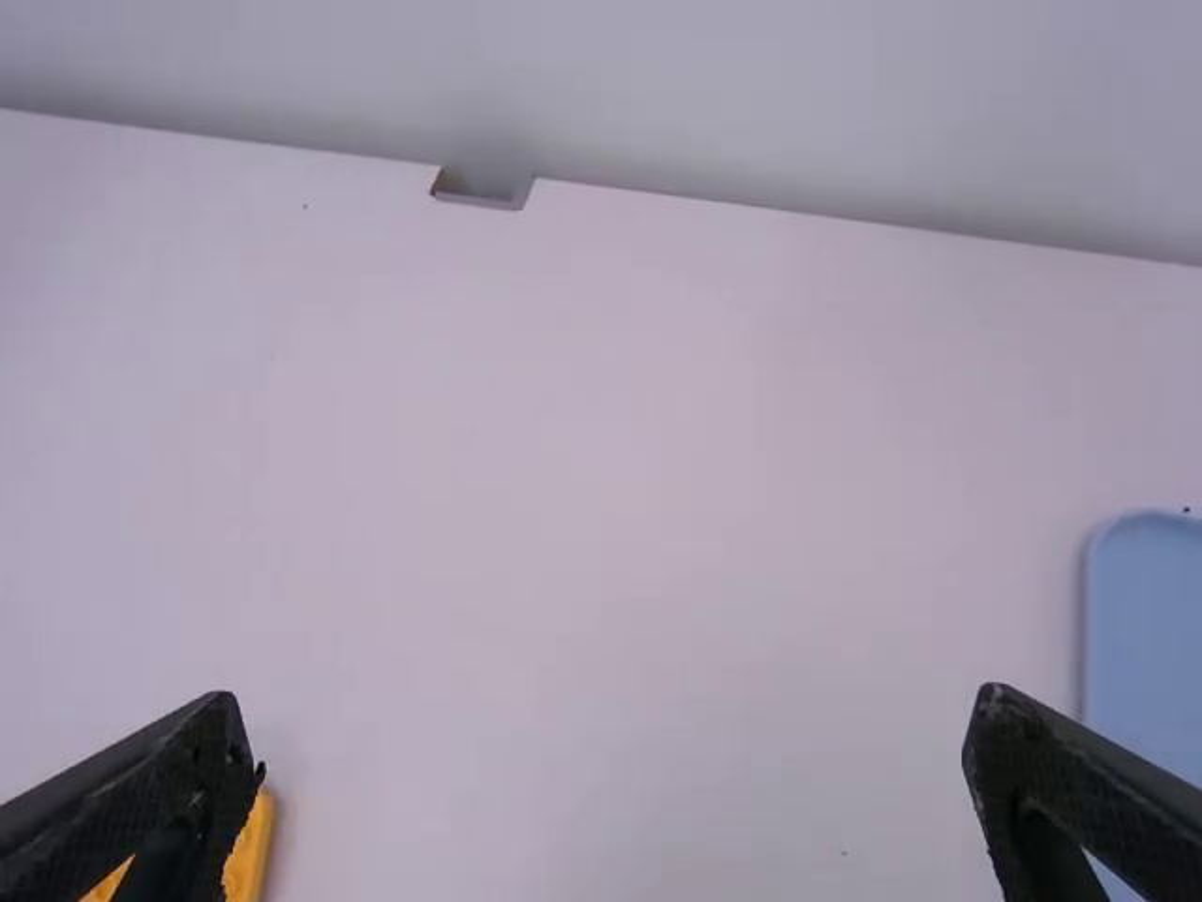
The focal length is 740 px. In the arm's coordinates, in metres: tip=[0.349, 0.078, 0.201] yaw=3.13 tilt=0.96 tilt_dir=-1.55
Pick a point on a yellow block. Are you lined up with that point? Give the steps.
Yellow block: at (248, 859)
Going straight down, the gripper lands at: (641, 825)
Error right in the picture ≈ -0.154 m
Error up in the picture ≈ -0.013 m
Picture right, in the arm's axes = (cos(yaw), sin(yaw)) = (cos(3.13), sin(3.13)) = (-1.000, 0.012)
Picture up, in the arm's axes = (-sin(yaw), cos(yaw)) = (-0.012, -1.000)
Move = error right * picture right + error up * picture up = -0.154 * (-1.000, 0.012) + (-0.013) * (-0.012, -1.000) = (0.154, 0.011) m
New position = tip + move = (0.349, 0.078) + (0.154, 0.011) = (0.503, 0.089) m
Length of the move = sqrt(0.154^2 + 0.011^2) = 0.154 m
Lined up (within 0.02 m)? 0.154 >= 0.02, so no
